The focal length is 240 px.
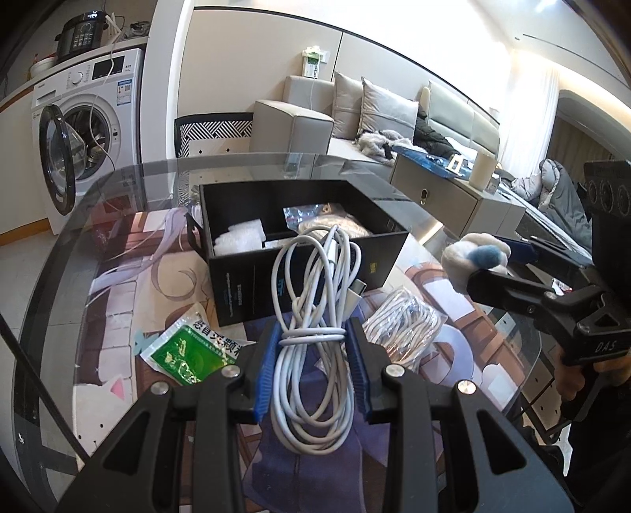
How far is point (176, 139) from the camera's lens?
120.2 cm

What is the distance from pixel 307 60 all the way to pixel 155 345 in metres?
1.733

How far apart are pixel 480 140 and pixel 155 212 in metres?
3.253

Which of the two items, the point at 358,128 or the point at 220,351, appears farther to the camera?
the point at 358,128

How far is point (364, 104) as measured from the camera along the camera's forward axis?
1.241 metres

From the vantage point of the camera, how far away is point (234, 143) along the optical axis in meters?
1.448

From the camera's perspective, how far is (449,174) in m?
0.705

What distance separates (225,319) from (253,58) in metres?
1.644

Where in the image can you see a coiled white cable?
(316, 316)

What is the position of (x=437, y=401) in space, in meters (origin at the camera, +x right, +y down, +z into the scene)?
(0.042, 0.048, 0.065)

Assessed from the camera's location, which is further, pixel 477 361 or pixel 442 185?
pixel 442 185

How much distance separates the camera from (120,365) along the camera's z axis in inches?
5.17

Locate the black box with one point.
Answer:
(300, 272)

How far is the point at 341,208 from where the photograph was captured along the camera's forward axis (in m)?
0.294

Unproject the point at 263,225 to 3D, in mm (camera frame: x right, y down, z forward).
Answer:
(-59, -43, 277)

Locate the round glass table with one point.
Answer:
(79, 253)

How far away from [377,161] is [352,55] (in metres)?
1.019

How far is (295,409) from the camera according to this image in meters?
0.098

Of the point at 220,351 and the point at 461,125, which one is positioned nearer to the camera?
the point at 220,351

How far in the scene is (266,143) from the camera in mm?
1168

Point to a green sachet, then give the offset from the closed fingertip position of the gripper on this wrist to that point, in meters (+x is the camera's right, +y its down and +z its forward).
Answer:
[189,351], offset (-0.090, 0.030, 0.020)
